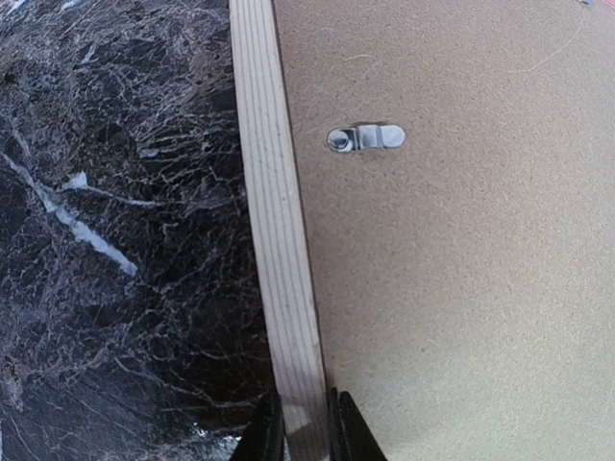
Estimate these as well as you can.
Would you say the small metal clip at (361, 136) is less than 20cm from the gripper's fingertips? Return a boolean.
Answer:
true
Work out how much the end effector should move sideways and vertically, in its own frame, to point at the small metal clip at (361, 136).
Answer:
1.7cm right; 7.3cm up
